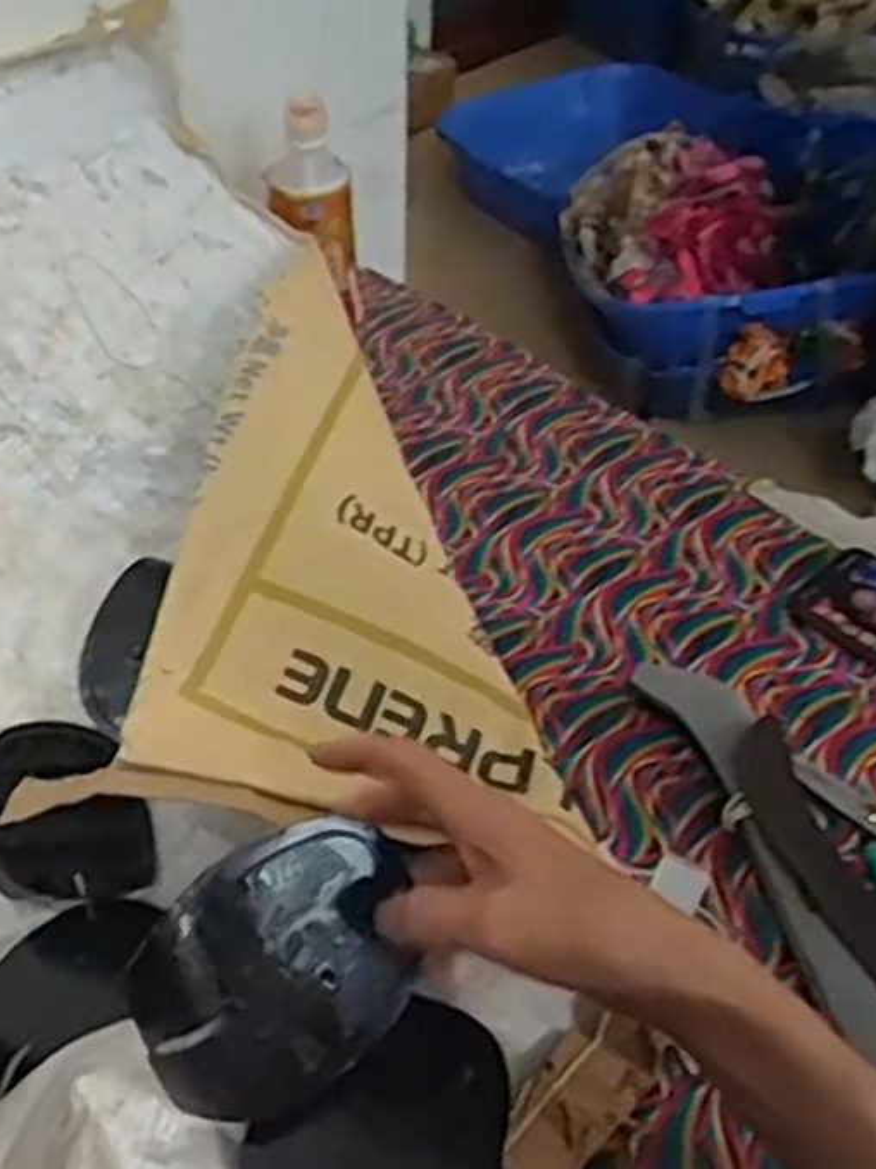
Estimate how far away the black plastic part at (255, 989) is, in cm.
45.1
